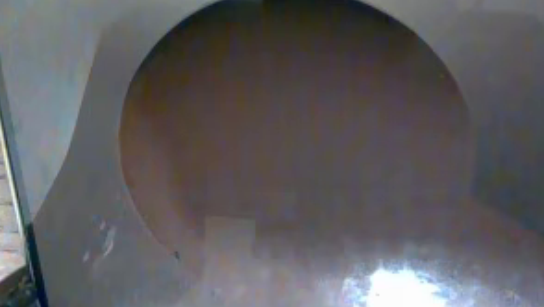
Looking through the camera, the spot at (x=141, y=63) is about 0.08 m away.
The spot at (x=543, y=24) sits 0.07 m from the camera.
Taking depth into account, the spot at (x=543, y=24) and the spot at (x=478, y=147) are 0.02 m apart.
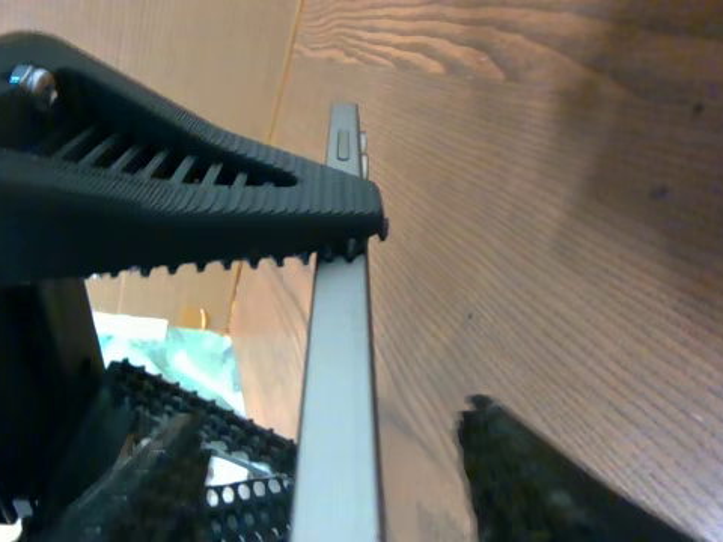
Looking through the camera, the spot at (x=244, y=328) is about 0.71 m away.
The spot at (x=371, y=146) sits 0.38 m from the camera.
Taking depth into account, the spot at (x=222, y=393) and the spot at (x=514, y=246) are 0.81 m apart.
